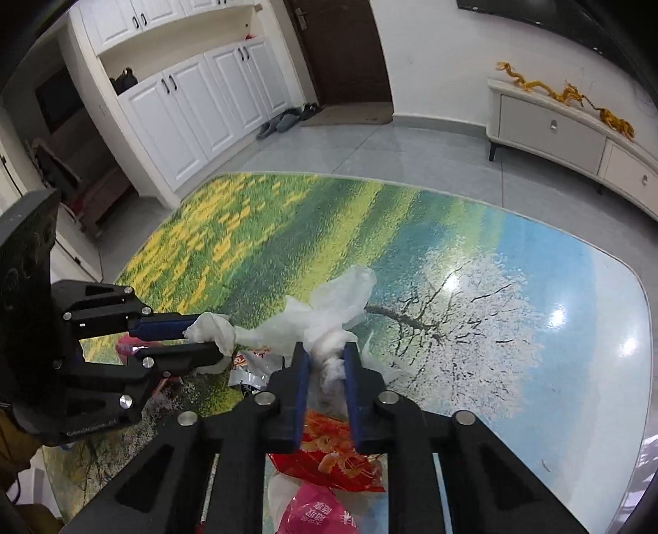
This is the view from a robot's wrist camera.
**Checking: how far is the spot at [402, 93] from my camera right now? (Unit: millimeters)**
1153 millimeters

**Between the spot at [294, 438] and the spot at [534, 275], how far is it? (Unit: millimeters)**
170 millimeters

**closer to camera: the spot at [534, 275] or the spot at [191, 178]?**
the spot at [534, 275]

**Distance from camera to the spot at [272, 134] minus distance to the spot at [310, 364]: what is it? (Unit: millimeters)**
1693 millimeters

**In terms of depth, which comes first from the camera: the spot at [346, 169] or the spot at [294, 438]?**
the spot at [294, 438]

